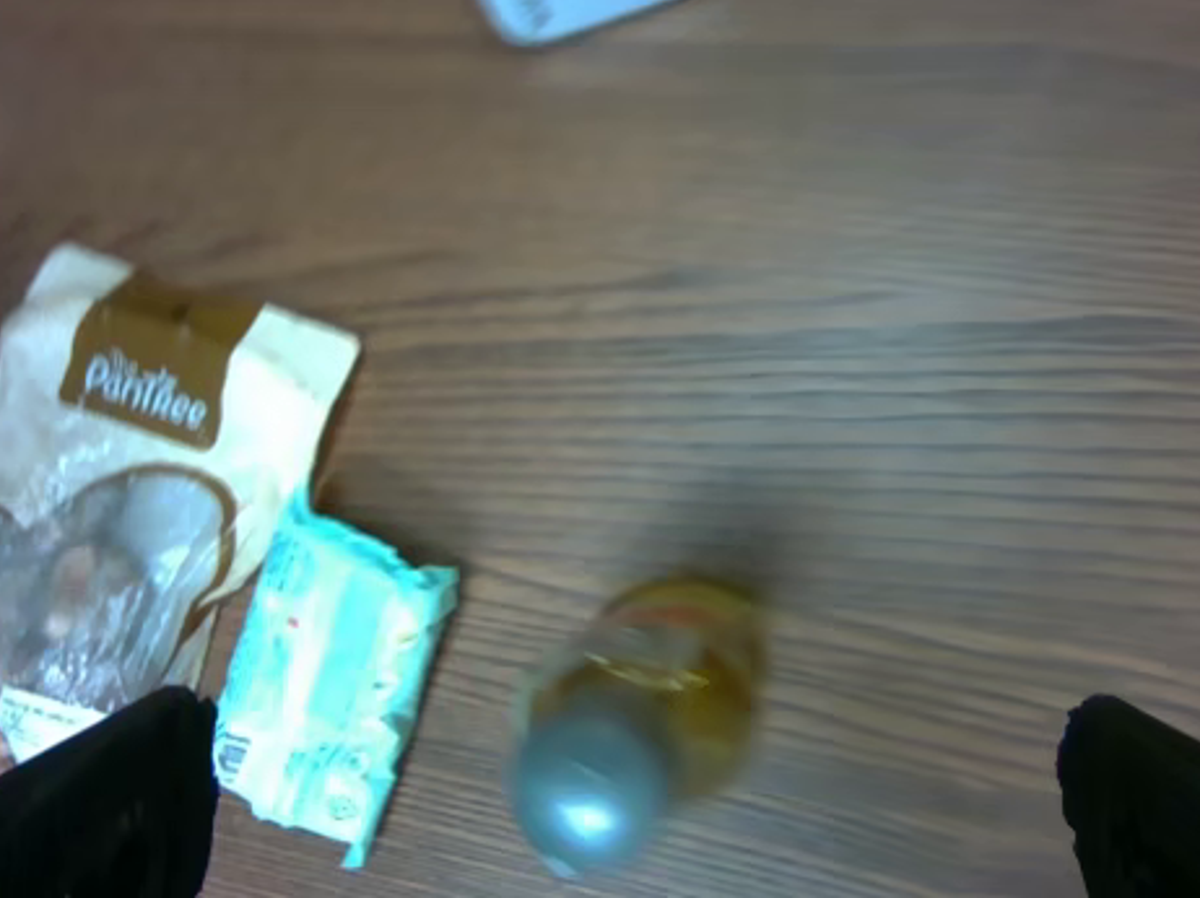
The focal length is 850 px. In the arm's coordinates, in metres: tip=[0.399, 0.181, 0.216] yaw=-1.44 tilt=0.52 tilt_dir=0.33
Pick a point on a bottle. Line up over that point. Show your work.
Bottle: pixel (635, 707)
Going straight down, the gripper lands at: (732, 568)
Gap right in the image ≈ -0.013 m
Gap up in the image ≈ -0.013 m
Image right, in the arm's axes = (cos(yaw), sin(yaw)) = (cos(-1.44), sin(-1.44)) = (0.130, -0.991)
Image up, in the arm's axes = (-sin(yaw), cos(yaw)) = (0.991, 0.130)
Move = gap right × image right + gap up × image up = -0.013 × (0.130, -0.991) + (-0.013) × (0.991, 0.130) = (-0.015, 0.011) m
New position = tip + move = (0.399, 0.181) + (-0.015, 0.011) = (0.384, 0.192) m
Length of the move = √((-0.015)² + 0.011²) = 0.019 m
Lined up before the move (within 0.02 m)? 0.019 < 0.02, so yes
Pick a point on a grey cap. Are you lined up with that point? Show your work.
Grey cap: pixel (596, 772)
Going straight down, the gripper lands at: (732, 568)
Gap right in the image ≈ -0.018 m
Gap up in the image ≈ -0.022 m
Image right, in the arm's axes = (cos(yaw), sin(yaw)) = (cos(-1.44), sin(-1.44)) = (0.130, -0.991)
Image up, in the arm's axes = (-sin(yaw), cos(yaw)) = (0.991, 0.130)
Move = gap right × image right + gap up × image up = -0.018 × (0.130, -0.991) + (-0.022) × (0.991, 0.130) = (-0.024, 0.015) m
New position = tip + move = (0.399, 0.181) + (-0.024, 0.015) = (0.375, 0.196) m
Length of the move = √((-0.024)² + 0.015²) = 0.028 m
Lined up (within 0.02 m)? 0.028 ≥ 0.02, so no
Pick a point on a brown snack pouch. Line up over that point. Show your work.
Brown snack pouch: pixel (162, 393)
Going straight down, the gripper lands at: (732, 568)
Gap right in the image ≈ -0.228 m
Gap up in the image ≈ 0.067 m
Image right, in the arm's axes = (cos(yaw), sin(yaw)) = (cos(-1.44), sin(-1.44)) = (0.130, -0.991)
Image up, in the arm's axes = (-sin(yaw), cos(yaw)) = (0.991, 0.130)
Move = gap right × image right + gap up × image up = -0.228 × (0.130, -0.991) + 0.067 × (0.991, 0.130) = (0.037, 0.235) m
New position = tip + move = (0.399, 0.181) + (0.037, 0.235) = (0.436, 0.416) m
Length of the move = √(0.037² + 0.235²) = 0.238 m
Lined up before the move (within 0.02 m)? 0.238 ≥ 0.02, so no
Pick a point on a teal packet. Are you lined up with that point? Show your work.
Teal packet: pixel (318, 707)
Going straight down, the gripper lands at: (732, 568)
Gap right in the image ≈ -0.152 m
Gap up in the image ≈ -0.052 m
Image right, in the arm's axes = (cos(yaw), sin(yaw)) = (cos(-1.44), sin(-1.44)) = (0.130, -0.991)
Image up, in the arm's axes = (-sin(yaw), cos(yaw)) = (0.991, 0.130)
Move = gap right × image right + gap up × image up = -0.152 × (0.130, -0.991) + (-0.052) × (0.991, 0.130) = (-0.071, 0.144) m
New position = tip + move = (0.399, 0.181) + (-0.071, 0.144) = (0.328, 0.325) m
Length of the move = √((-0.071)² + 0.144²) = 0.161 m
Lined up (within 0.02 m)? 0.161 ≥ 0.02, so no
